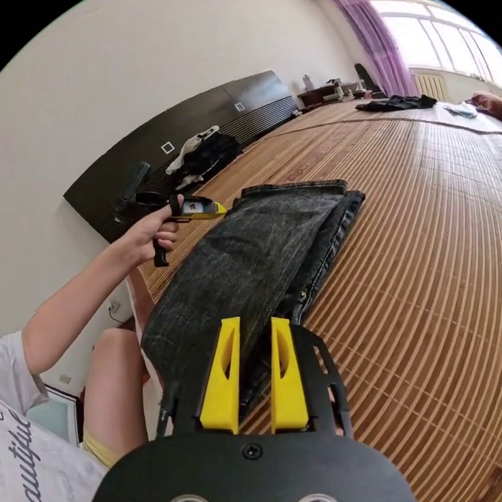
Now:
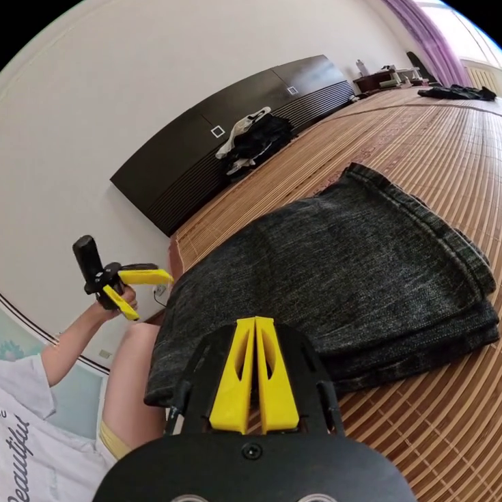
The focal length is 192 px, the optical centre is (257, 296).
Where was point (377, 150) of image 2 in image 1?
[308, 168]
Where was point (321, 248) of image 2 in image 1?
[261, 250]
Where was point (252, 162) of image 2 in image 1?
[200, 178]
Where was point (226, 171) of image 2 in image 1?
[175, 186]
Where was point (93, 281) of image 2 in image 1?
moved
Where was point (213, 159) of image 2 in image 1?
[163, 175]
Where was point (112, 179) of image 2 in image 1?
[65, 195]
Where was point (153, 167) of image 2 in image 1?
[105, 183]
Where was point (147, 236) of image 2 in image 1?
[99, 253]
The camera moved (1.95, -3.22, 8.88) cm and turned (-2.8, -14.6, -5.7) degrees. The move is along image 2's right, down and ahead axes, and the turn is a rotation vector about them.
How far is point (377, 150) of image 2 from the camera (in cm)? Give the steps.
In image 1: (308, 168)
Lens distortion: too large to triangulate
Estimated depth ≈ 34.9 cm
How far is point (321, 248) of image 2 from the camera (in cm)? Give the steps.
In image 1: (261, 250)
Lens distortion: small
Corrected for the turn = (261, 250) rotated by (2.8, 14.6, 5.7) degrees = (317, 241)
Parallax in y = 241 − 248 = -7 px, too small to triangulate
Estimated depth ≈ 22.6 cm
